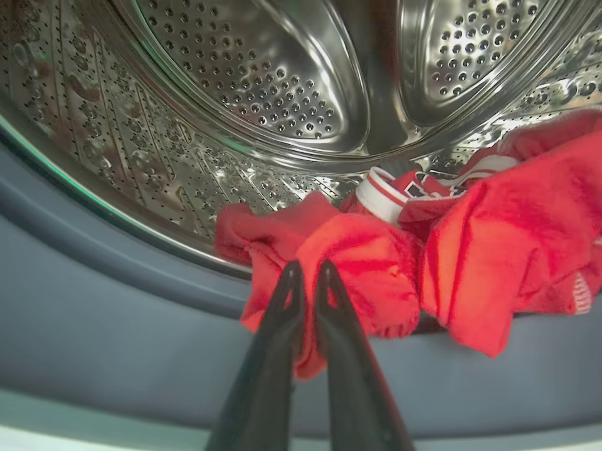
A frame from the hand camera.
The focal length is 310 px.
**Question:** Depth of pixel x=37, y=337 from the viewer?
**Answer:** 104 mm.

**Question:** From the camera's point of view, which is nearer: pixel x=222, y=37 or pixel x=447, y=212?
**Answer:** Pixel x=447, y=212.

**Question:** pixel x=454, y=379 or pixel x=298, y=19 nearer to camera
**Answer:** Pixel x=454, y=379.

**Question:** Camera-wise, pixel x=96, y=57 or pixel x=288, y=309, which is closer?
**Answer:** Pixel x=288, y=309.

